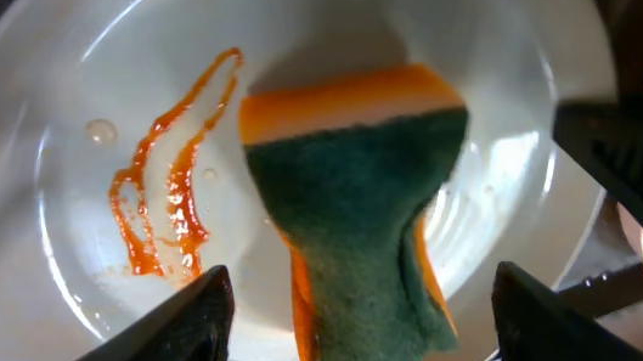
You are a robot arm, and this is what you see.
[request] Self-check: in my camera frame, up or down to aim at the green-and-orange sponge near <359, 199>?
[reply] up
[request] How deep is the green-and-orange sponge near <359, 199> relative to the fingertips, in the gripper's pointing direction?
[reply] 0.8 cm
